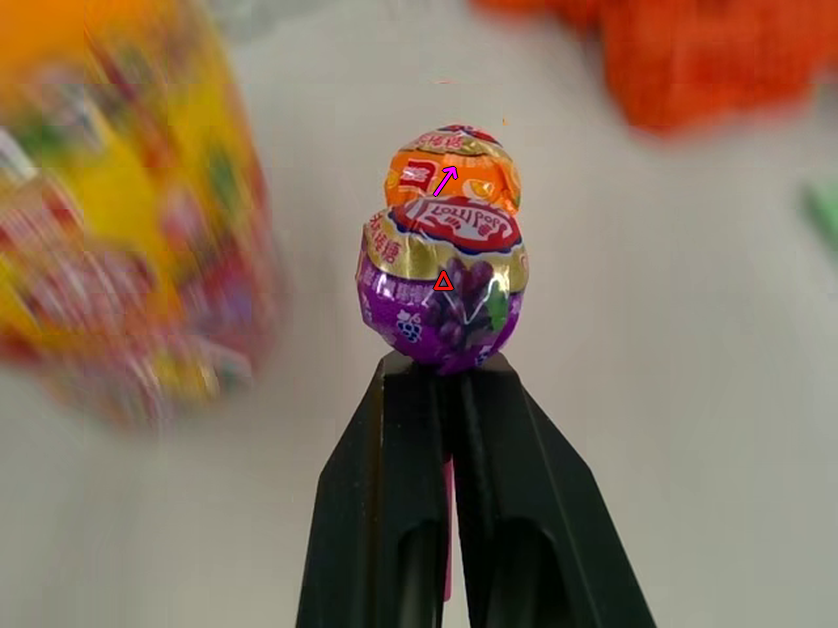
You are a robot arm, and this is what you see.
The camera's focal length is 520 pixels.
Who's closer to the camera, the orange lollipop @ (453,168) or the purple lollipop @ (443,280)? purple lollipop
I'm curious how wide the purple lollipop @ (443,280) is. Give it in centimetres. 2.6
